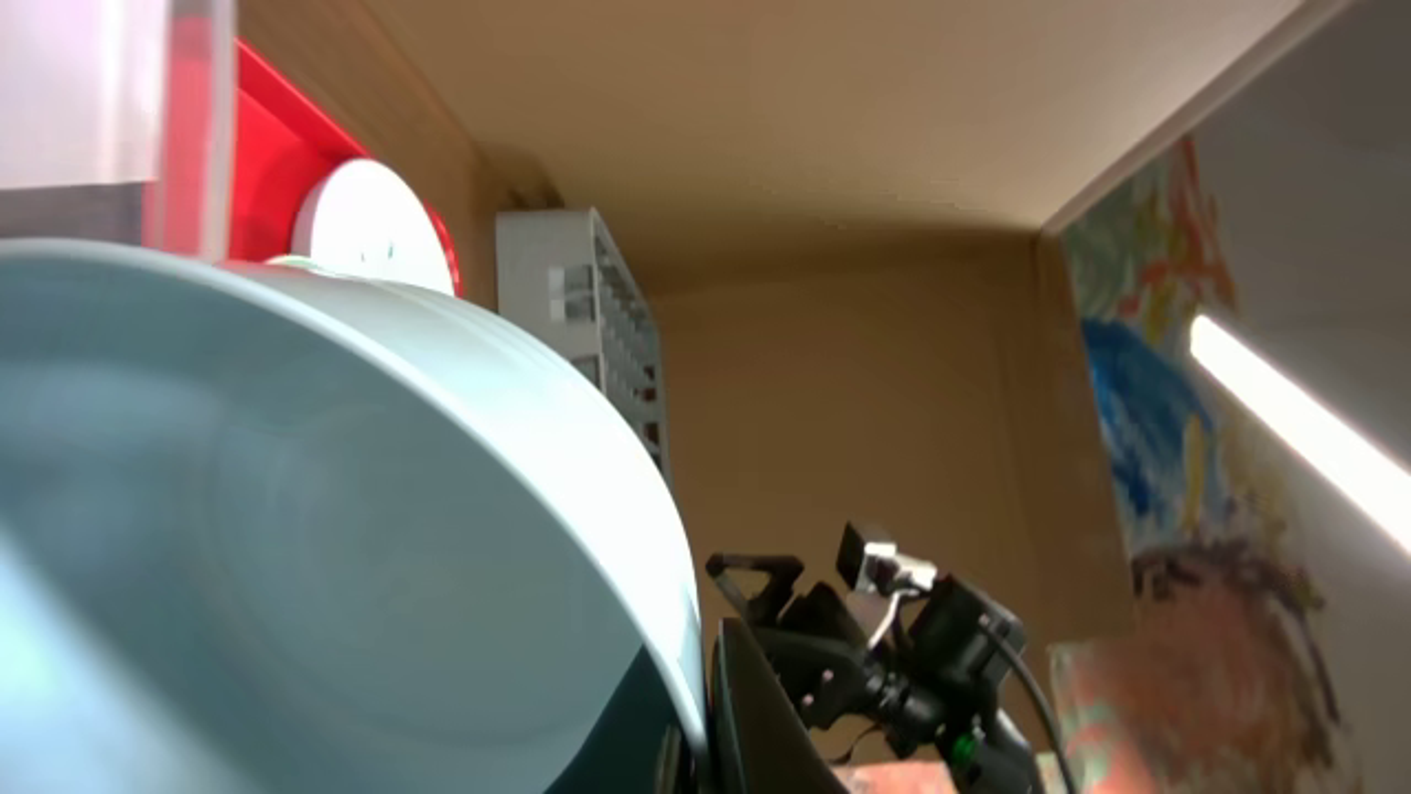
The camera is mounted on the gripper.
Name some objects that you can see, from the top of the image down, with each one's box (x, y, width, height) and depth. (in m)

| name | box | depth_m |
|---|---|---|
| clear plastic box | [0, 0, 236, 260] | 0.192 |
| red plastic container | [229, 42, 232, 254] | 0.381 |
| colorful painting | [1052, 139, 308, 655] | 2.794 |
| white round lid | [291, 159, 163, 137] | 0.440 |
| gray plastic crate | [496, 210, 174, 271] | 0.709 |
| fluorescent tube light | [1191, 315, 220, 239] | 2.206 |

